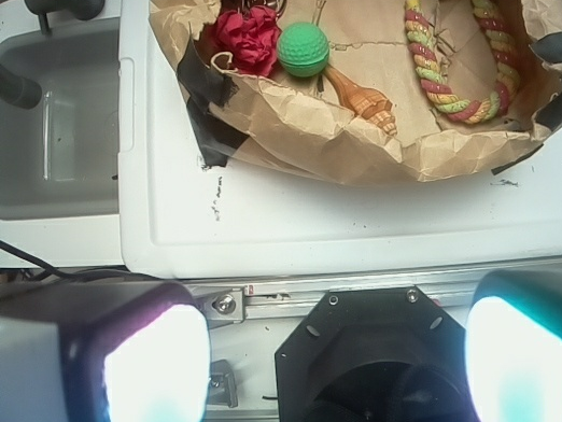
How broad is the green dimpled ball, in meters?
Around 0.039 meters
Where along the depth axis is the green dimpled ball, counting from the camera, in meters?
Around 0.261 meters
